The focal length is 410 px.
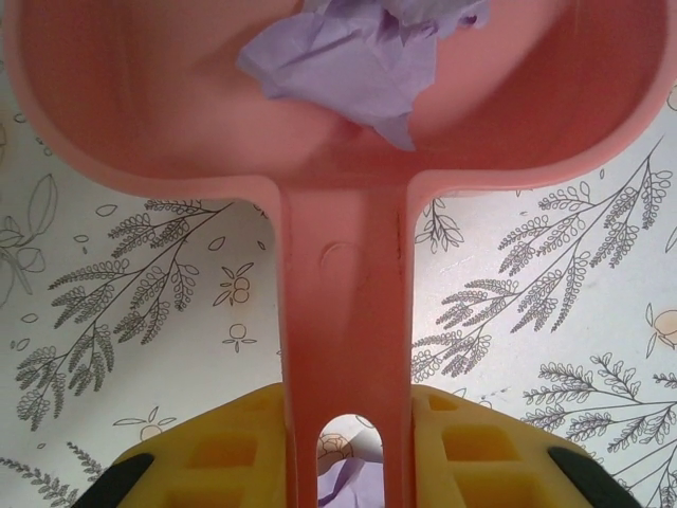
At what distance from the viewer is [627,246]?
134 millimetres

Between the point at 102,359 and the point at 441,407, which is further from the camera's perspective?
the point at 102,359

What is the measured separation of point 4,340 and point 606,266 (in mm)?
206

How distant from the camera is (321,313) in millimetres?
76

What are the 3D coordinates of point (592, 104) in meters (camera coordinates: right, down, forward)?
(0.058, -0.034, 0.094)

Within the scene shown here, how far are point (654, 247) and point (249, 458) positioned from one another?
140mm

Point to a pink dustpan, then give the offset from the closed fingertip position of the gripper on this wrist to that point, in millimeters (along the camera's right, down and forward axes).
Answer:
(160, 148), offset (-51, -63, 17)

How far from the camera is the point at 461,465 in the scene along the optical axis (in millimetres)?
63

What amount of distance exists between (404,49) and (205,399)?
12.9 cm

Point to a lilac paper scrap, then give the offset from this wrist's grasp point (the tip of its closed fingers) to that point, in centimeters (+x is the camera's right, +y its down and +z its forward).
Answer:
[349, 64], offset (0.0, -8.4, 1.4)

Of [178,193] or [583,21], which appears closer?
[178,193]

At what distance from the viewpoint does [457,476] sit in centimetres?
6.0

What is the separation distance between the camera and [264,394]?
0.085 metres

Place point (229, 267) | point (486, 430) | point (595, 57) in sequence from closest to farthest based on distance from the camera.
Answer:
point (486, 430) < point (595, 57) < point (229, 267)

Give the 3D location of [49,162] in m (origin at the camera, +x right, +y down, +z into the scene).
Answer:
(-0.093, -0.029, 0.129)

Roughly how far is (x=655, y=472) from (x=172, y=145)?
19.9 centimetres

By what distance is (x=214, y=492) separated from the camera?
0.191ft

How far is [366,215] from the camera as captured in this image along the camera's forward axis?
75 millimetres

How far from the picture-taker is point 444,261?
13.5 centimetres
